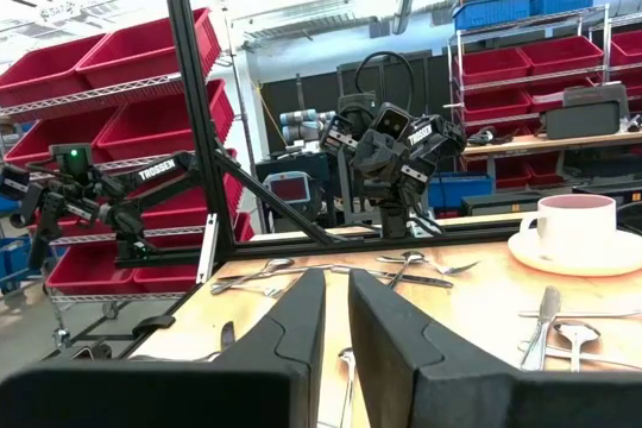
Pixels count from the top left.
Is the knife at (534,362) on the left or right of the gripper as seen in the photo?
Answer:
Right, that's it.
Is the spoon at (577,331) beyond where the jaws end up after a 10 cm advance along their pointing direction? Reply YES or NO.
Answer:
YES
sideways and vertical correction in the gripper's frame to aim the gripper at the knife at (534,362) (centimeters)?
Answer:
The gripper should go 21.9 cm right and 21.0 cm down.
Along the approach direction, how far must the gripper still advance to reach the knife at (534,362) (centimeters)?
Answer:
20.4 cm more.
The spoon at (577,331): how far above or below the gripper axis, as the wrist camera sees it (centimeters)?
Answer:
Shift 19.9 cm down to line up.
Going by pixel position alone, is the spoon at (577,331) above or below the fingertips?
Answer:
The spoon at (577,331) appears below the fingertips in the picture.
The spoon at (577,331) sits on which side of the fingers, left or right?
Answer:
Pretty sure it's right.
